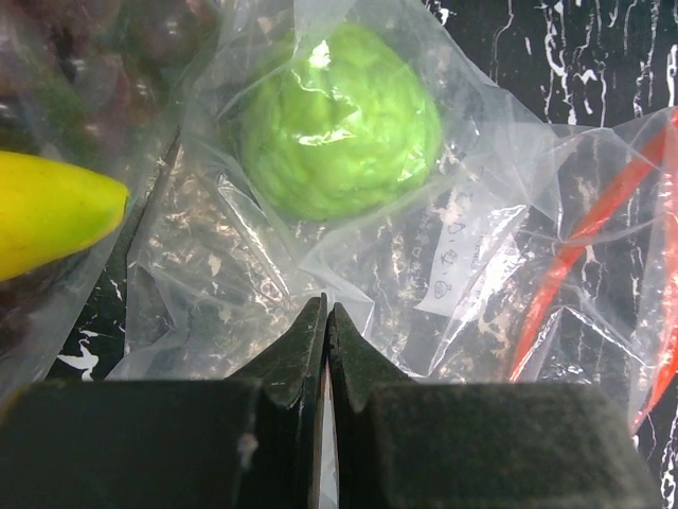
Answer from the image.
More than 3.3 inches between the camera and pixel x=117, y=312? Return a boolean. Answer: True
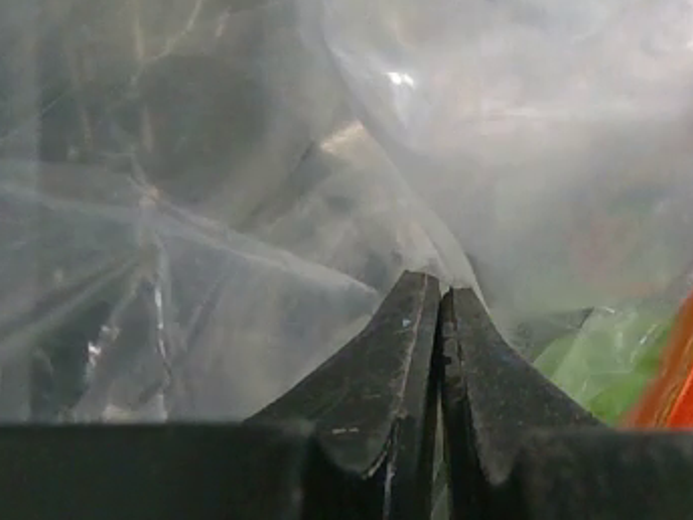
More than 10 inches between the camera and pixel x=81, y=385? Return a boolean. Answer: False
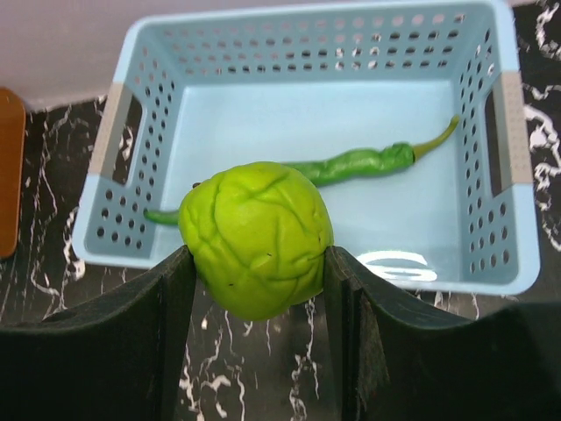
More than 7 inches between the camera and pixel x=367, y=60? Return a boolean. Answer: True
